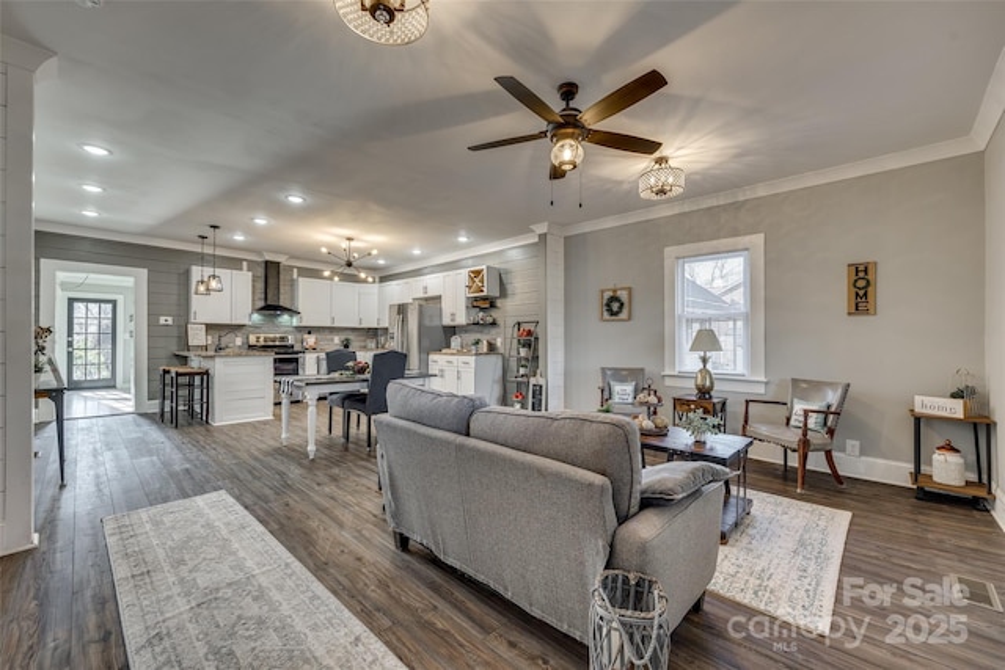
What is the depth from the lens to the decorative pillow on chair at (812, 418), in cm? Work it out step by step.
Opposite edges: (790, 413), (826, 418)
Real span parallel to the image plane ≈ 32.0 cm
Apparent span = √((826 - 790)² + (418 - 413)²) = 36 px
Focal length ≈ 410 px
Distance from the camera = focal length × real span / apparent span = 410 × 32.0 / 36 = 364.4 cm
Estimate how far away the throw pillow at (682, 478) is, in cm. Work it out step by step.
Opposite edges: (641, 475), (735, 475)
Real span parallel to the image plane ≈ 36.1 cm
Apparent span = 735 - 641 = 94 px
Distance from the camera = focal length × real span / apparent span = 410 × 36.1 / 94 = 157.5 cm
